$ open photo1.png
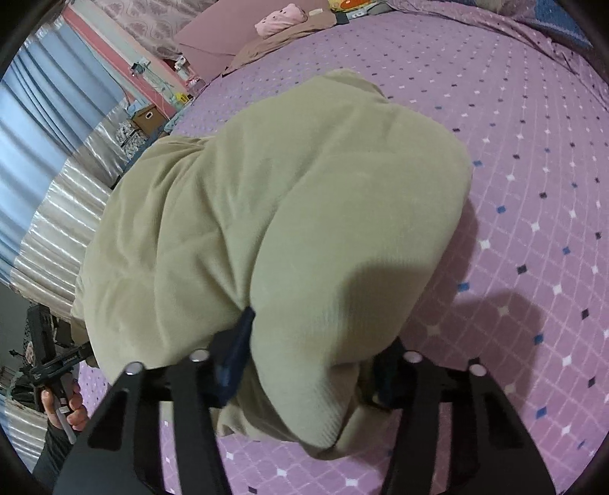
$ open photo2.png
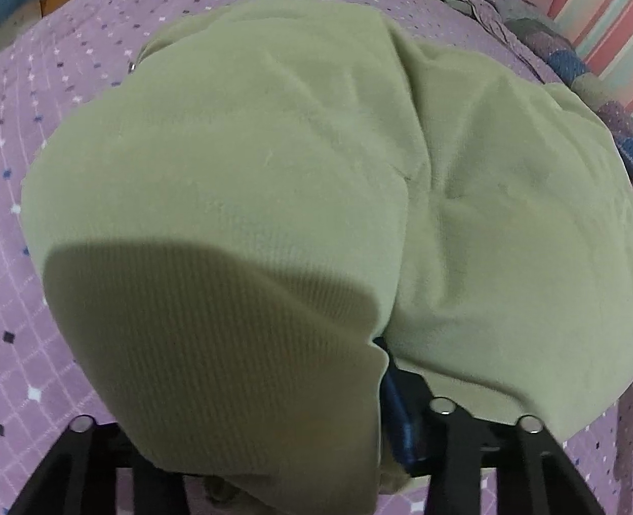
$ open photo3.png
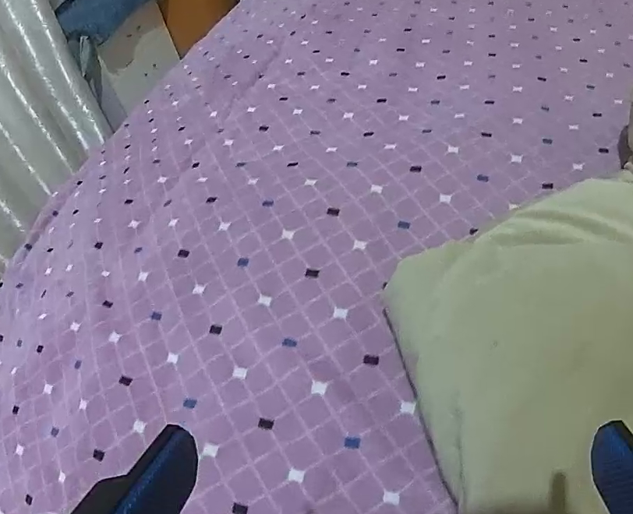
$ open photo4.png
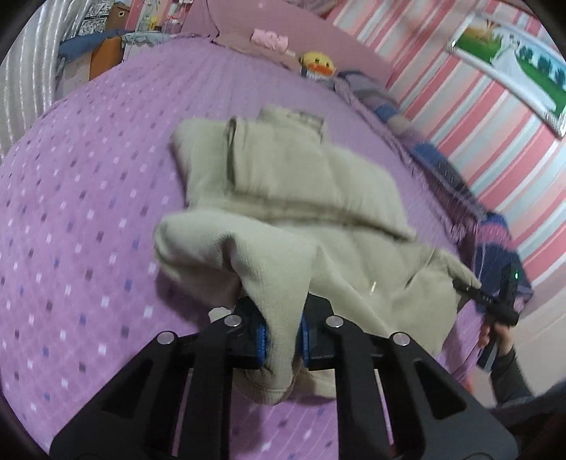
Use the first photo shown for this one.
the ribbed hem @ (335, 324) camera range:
0.08 m.
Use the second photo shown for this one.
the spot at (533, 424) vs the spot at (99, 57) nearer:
The spot at (533, 424).
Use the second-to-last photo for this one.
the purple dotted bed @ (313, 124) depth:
0.42 m.
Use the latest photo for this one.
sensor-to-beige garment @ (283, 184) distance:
0.29 m.
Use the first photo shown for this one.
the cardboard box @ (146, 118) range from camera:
1.43 m.
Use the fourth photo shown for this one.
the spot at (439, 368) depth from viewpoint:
0.05 m.
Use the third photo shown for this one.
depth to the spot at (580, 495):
0.14 m.
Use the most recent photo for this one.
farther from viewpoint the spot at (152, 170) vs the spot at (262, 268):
The spot at (152, 170).
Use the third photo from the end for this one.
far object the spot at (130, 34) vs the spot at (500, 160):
The spot at (130, 34).
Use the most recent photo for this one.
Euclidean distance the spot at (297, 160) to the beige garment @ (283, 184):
0.06 m.
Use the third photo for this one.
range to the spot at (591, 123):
0.35 m.
